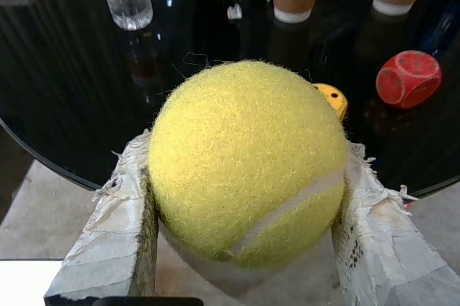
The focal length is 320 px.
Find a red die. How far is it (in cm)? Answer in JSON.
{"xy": [408, 78], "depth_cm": 35.5}
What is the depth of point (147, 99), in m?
0.426
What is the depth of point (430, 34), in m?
0.469
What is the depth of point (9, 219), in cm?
83.1
